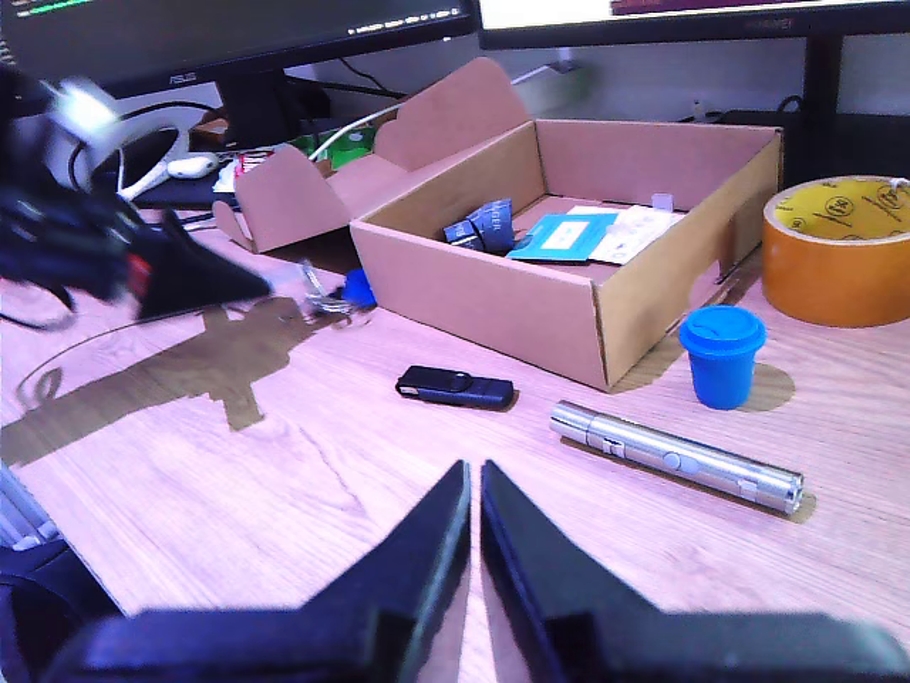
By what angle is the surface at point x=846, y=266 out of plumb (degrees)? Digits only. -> 1
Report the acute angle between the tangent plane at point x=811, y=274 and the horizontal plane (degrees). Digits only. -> 89
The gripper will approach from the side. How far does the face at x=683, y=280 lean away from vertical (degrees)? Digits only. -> 0
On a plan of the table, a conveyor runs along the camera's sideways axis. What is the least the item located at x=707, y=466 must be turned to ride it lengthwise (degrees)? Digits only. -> 38
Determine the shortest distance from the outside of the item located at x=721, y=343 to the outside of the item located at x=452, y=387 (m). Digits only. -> 0.09
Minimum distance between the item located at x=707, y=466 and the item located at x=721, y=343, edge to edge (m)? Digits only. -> 0.04
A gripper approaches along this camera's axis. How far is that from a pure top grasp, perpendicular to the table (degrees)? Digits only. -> 56
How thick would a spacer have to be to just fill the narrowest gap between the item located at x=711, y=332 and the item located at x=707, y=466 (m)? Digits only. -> 0.04
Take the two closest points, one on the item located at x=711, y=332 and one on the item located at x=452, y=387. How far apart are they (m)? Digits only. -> 0.09
